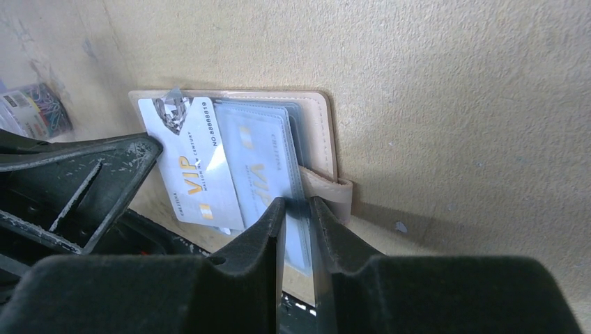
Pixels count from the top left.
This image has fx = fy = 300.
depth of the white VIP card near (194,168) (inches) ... 7.2
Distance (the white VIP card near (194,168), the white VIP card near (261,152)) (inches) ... 2.3
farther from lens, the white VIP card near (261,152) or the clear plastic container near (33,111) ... clear plastic container
